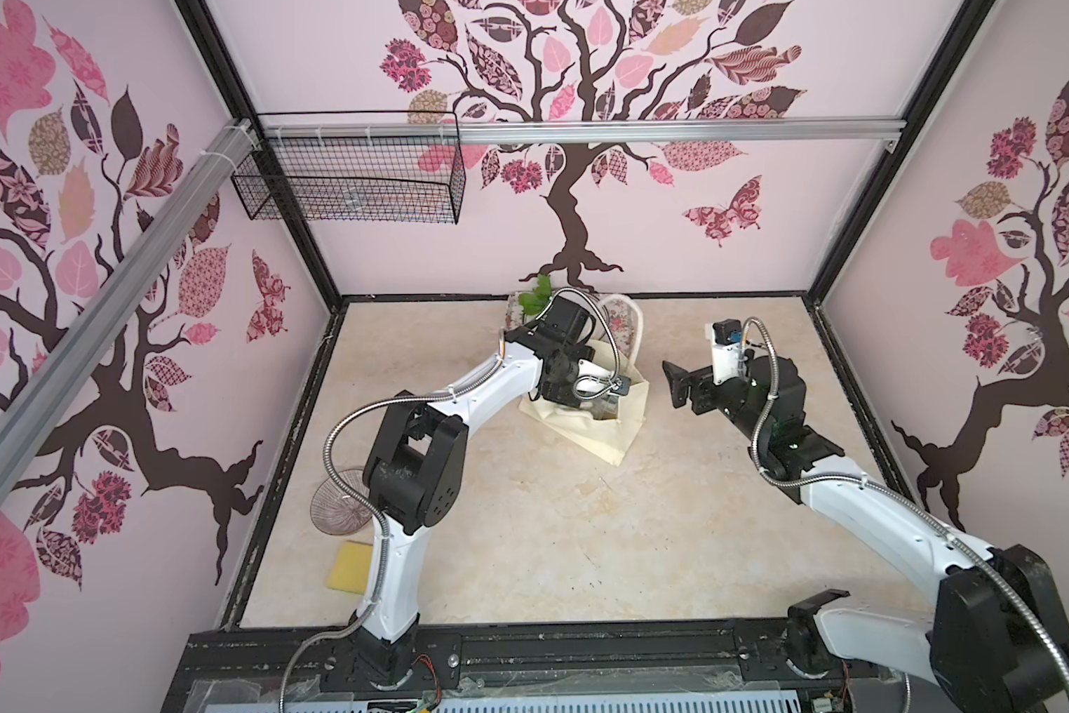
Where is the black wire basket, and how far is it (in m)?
(377, 166), 1.084 m
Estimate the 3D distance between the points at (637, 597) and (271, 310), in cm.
86.4
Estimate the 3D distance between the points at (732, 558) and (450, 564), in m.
0.472
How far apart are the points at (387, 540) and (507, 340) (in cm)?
28.7
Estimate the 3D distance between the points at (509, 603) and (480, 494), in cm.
19.5
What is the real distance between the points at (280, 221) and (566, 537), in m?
0.833
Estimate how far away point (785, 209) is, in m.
1.132
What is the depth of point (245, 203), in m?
0.860
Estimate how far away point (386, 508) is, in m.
0.575
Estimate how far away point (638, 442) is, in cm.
98.4
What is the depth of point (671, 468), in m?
0.953
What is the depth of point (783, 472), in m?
0.619
